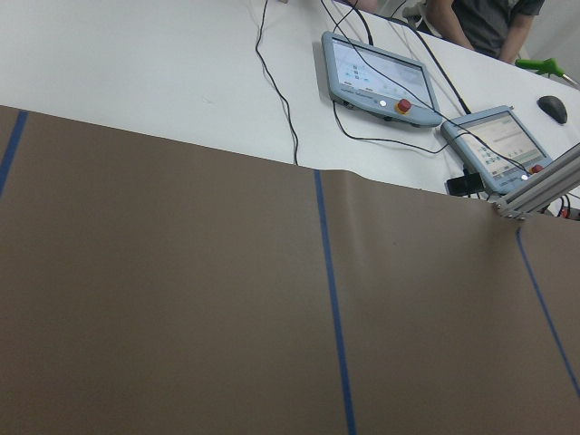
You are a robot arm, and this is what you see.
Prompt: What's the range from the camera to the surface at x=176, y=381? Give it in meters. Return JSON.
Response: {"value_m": 0.435}

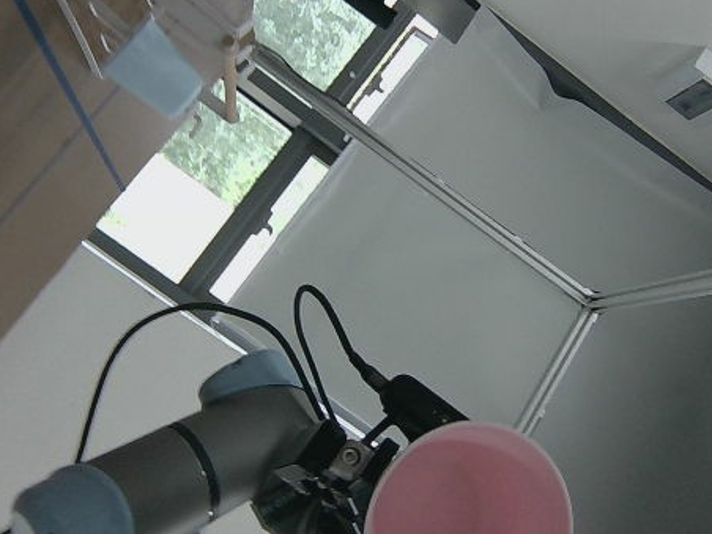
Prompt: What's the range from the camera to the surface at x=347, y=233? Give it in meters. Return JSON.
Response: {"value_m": 2.793}

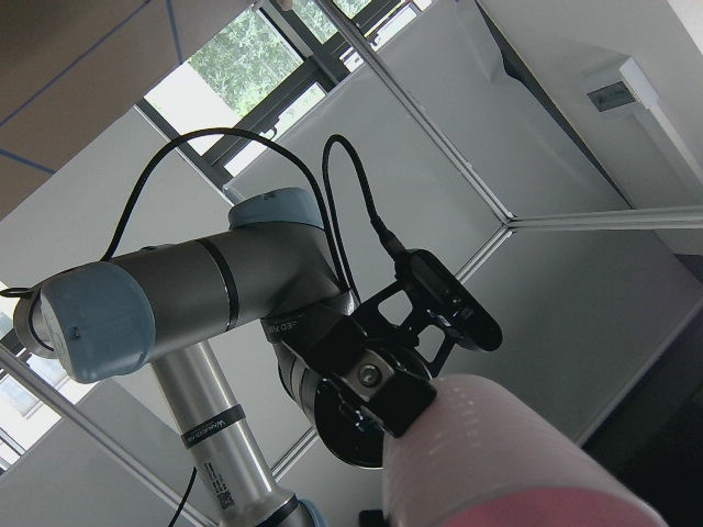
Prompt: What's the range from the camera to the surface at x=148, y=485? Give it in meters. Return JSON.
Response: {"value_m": 1.229}

